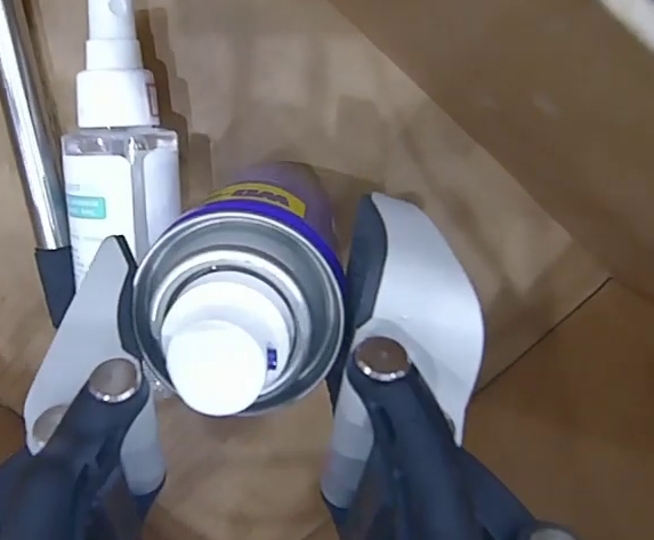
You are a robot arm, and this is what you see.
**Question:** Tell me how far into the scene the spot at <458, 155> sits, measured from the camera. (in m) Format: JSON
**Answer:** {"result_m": 0.204}

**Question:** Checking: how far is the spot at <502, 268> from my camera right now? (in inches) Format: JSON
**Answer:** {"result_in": 8.6}

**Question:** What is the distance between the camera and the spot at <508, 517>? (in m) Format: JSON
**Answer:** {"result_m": 0.084}

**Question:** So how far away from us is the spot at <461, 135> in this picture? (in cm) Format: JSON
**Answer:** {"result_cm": 20.0}

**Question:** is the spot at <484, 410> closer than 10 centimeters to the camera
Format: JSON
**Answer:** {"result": false}

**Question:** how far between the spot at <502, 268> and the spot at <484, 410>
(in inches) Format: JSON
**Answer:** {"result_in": 2.1}

